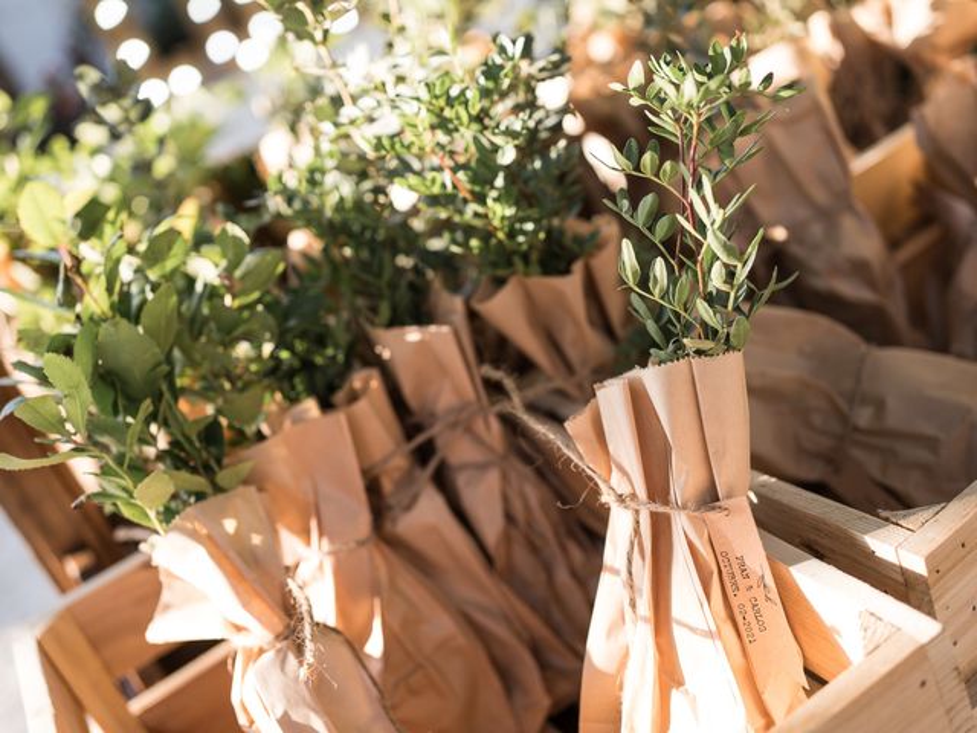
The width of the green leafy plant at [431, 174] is 167 millimeters.
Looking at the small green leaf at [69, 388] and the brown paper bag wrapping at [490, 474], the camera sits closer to the small green leaf.
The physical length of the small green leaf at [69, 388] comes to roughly 41 millimeters.
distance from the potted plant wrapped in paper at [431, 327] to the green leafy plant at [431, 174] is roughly 90 millimeters
